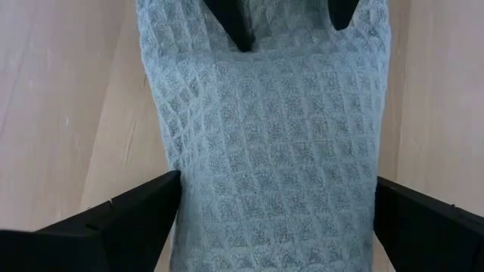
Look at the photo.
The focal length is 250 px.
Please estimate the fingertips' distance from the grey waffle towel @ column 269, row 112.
3.4 cm
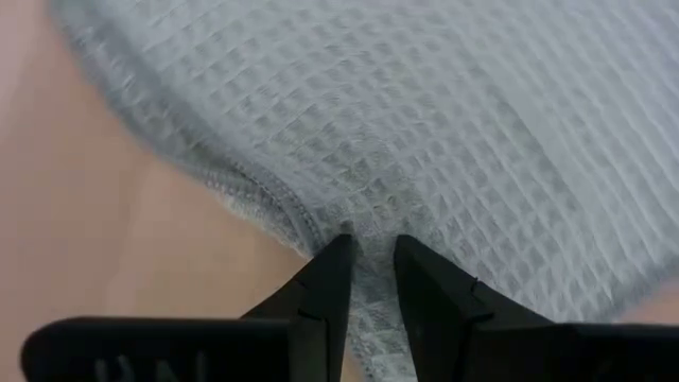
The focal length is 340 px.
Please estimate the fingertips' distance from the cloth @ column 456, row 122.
5.1 cm
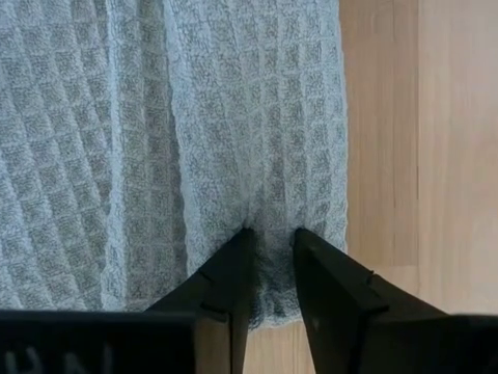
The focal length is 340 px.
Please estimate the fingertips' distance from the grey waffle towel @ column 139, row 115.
5.9 cm
